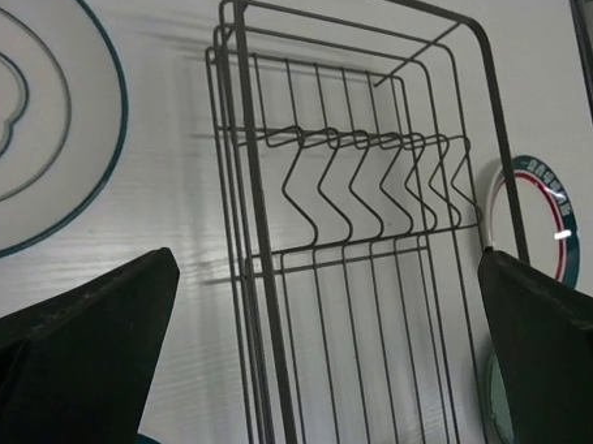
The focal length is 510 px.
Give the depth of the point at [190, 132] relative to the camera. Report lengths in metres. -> around 0.380 metres
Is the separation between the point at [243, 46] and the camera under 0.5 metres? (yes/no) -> yes
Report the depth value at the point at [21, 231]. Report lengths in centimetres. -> around 30.2 centimetres
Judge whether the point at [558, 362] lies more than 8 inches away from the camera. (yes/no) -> no
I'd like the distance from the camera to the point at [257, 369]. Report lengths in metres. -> around 0.384 metres
